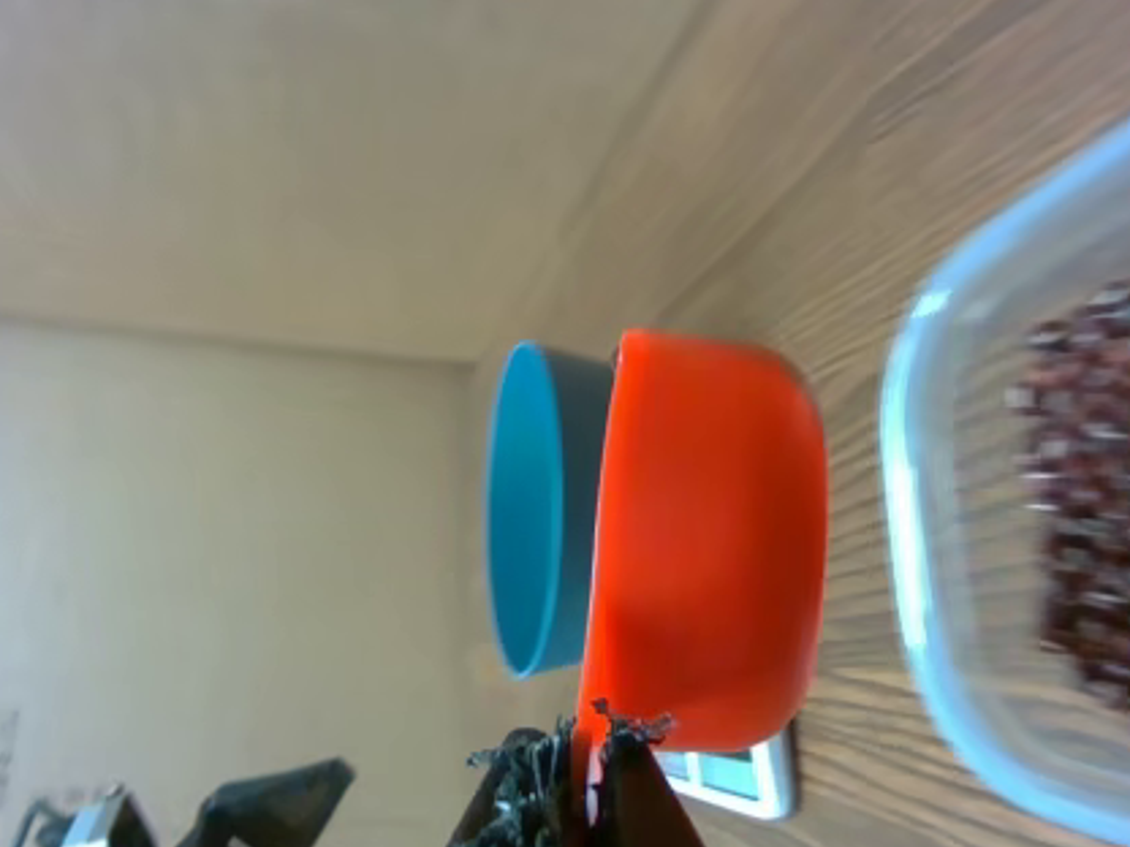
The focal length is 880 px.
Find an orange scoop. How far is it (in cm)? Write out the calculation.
Location: (710, 522)
Endpoints: (690, 747), (730, 345)
Apparent span = sqrt((730 - 690)^2 + (747 - 345)^2) = 404 px
Real span: about 5.6 cm
Depth = focal length * real span / apparent span = 880 * 5.6 / 404 = 12.2 cm
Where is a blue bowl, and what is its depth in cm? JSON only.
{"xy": [555, 386], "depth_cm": 38.1}
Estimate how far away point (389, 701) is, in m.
1.169
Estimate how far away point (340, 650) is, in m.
1.162
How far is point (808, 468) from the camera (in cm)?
12.2
